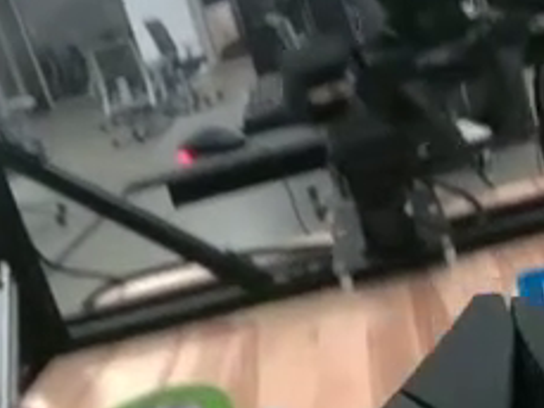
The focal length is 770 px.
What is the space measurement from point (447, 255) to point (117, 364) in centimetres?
33.1

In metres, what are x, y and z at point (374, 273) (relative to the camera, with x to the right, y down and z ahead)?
(0.106, 0.071, 0.777)

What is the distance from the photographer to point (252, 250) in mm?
873

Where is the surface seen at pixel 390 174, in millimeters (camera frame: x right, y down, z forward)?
(118, -29, 747)

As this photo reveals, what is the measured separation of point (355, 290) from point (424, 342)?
0.513 ft

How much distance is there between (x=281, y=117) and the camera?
1.299 metres

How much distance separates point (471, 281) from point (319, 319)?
147 millimetres

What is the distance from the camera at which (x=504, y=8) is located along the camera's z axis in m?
0.456

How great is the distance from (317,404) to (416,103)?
0.249 m

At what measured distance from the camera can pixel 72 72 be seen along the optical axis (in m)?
4.515

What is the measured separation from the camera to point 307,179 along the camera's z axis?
126.6 cm

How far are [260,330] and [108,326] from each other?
16.9 centimetres

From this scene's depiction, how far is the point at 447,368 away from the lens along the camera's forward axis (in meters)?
0.077

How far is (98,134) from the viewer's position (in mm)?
4452

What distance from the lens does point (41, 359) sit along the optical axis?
815mm

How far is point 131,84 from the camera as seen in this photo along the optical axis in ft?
14.906

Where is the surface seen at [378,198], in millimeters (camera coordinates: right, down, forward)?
(108, -6, 762)

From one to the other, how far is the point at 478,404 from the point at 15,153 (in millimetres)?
745
